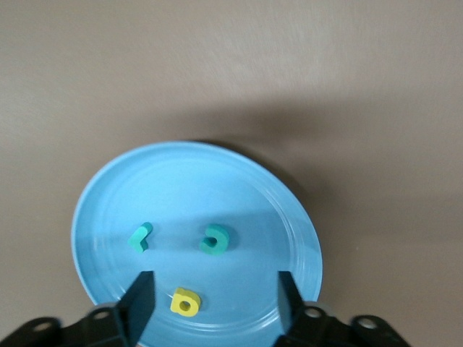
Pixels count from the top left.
Is my end effector aligned on the blue plate located at (x=181, y=188) inside 3 centimetres? Yes or no? no
The blue plate located at (x=181, y=188): still ahead of the fingertips after they advance 10 centimetres in the direction they face? Yes or no? no
